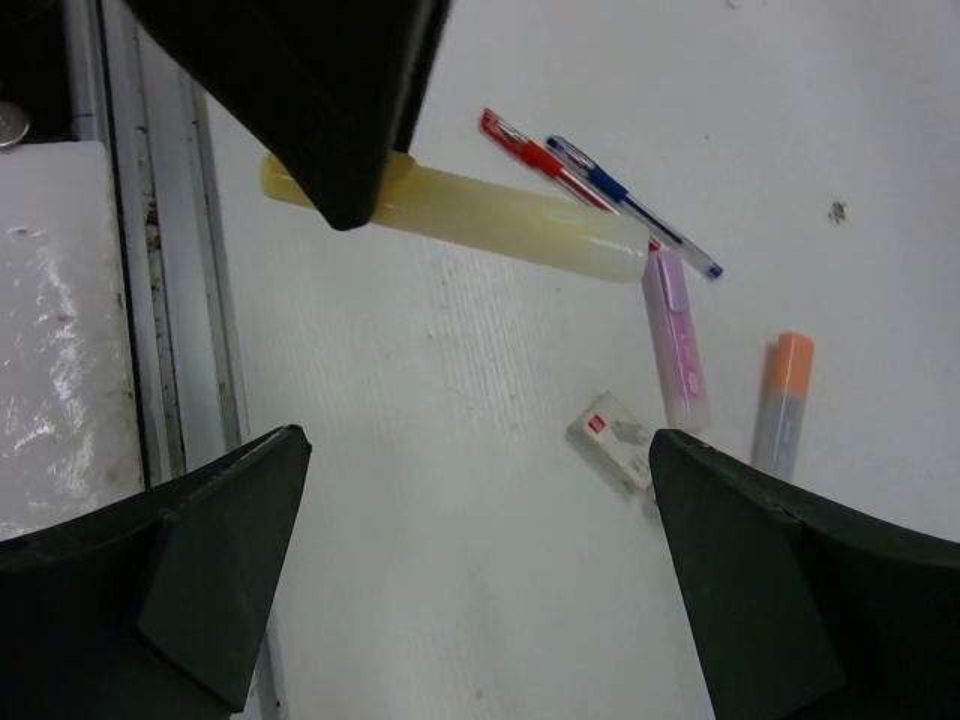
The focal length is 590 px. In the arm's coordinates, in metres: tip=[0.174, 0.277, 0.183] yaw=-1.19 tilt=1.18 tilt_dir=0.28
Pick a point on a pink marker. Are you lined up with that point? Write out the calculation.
Pink marker: pixel (665, 285)
Spot straight below the gripper: (399, 496)
Gap right in the image ≈ 0.163 m
Gap up in the image ≈ 0.133 m
Image right, in the arm's axes = (cos(yaw), sin(yaw)) = (cos(-1.19), sin(-1.19)) = (0.372, -0.928)
Image up, in the arm's axes = (-sin(yaw), cos(yaw)) = (0.928, 0.372)
Move = gap right × image right + gap up × image up = 0.163 × (0.372, -0.928) + 0.133 × (0.928, 0.372) = (0.184, -0.102) m
Goal = tip + move = (0.174, 0.277) + (0.184, -0.102) = (0.358, 0.175) m
Distance to move = √(0.184² + (-0.102)²) = 0.210 m
Lined up (within 0.02 m)? 0.210 ≥ 0.02, so no
